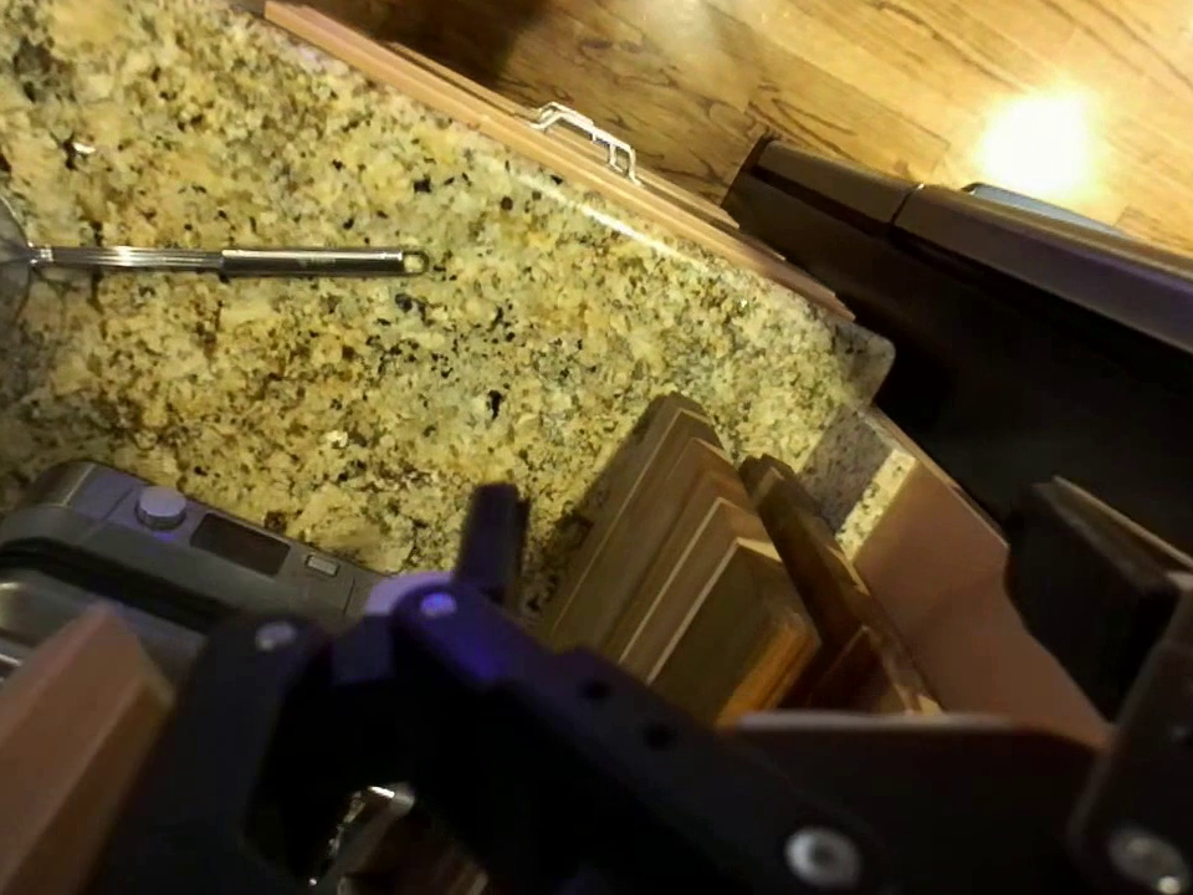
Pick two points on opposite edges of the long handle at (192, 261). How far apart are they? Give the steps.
Real size ~ 26.1 cm
Endpoints: (34, 260), (428, 263)
Size in pixels = sqrt((428 - 34)**2 + (263 - 260)**2) = 394 px
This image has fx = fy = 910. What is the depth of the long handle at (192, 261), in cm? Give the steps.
Distance = focal length * real size / size in pixels = 910 * 26.1 / 394 = 60.3 cm
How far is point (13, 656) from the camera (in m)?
0.503
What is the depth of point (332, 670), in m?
0.110
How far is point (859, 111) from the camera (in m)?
1.520
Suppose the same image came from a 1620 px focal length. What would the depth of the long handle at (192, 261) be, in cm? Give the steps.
Distance = focal length * real size / size in pixels = 1620 * 26.1 / 394 = 107.3 cm
